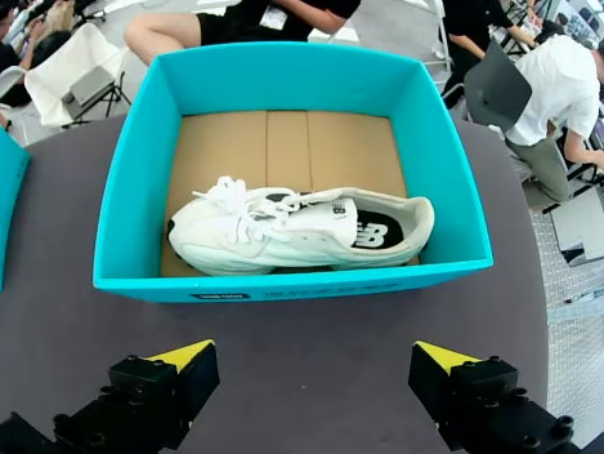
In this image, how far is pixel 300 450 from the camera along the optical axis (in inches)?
10.18

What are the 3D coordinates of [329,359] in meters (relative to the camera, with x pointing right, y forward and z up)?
(0.032, 0.305, -0.162)

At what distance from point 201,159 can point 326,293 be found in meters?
0.26

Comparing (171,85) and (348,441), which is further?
(171,85)

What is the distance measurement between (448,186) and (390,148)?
0.15 m

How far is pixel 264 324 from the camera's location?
31.3 cm

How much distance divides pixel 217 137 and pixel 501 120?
1056mm

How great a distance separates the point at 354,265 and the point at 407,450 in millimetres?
290

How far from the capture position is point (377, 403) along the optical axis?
288mm

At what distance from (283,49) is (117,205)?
271mm

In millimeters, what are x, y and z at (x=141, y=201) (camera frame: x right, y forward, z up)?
(-183, 270, 32)

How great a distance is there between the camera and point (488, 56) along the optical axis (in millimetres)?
790

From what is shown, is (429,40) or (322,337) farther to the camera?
(429,40)

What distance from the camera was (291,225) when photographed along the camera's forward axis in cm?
25.6

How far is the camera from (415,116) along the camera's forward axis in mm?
351

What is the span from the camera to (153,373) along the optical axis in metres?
0.06

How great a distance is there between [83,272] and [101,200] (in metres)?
0.12

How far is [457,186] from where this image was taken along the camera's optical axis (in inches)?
10.67

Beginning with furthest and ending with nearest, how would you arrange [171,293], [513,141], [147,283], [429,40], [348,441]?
[429,40]
[513,141]
[348,441]
[171,293]
[147,283]

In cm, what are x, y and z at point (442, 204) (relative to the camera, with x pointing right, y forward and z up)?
(17.3, 30.4, 3.0)

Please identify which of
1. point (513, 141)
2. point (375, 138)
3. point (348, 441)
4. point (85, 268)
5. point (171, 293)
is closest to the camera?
point (171, 293)

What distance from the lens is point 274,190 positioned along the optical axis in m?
0.27
